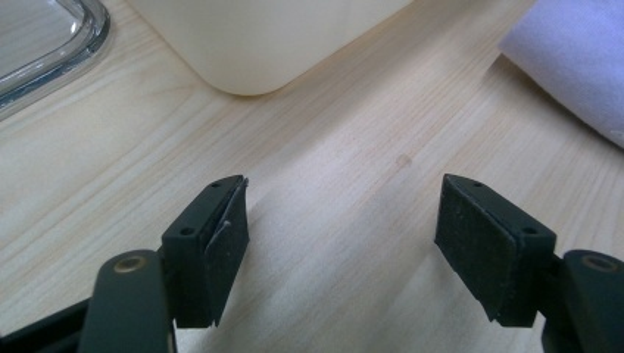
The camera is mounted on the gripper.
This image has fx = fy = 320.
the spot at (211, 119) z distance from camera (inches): 5.2
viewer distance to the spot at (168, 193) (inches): 4.6
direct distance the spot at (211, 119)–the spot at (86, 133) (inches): 1.9
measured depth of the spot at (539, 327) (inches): 3.4
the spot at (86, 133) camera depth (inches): 5.0
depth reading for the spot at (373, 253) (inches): 4.3
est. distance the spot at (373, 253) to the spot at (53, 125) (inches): 5.3
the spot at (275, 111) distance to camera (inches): 5.3
